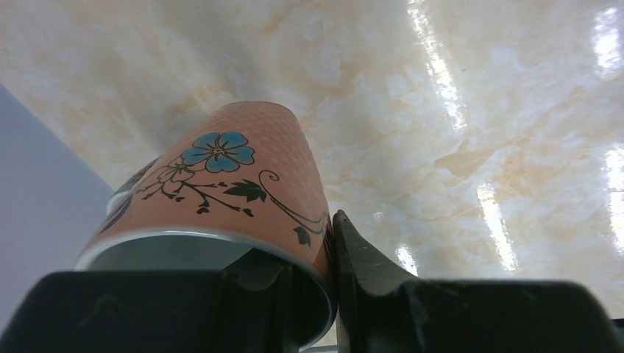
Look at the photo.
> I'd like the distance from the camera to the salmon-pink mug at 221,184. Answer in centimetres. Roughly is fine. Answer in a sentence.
That's 10 cm.
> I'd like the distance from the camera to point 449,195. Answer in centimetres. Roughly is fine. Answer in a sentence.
That's 26 cm.
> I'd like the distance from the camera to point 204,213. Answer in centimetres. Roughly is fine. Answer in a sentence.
That's 9 cm.
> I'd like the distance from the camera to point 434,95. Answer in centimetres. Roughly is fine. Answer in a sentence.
That's 22 cm.
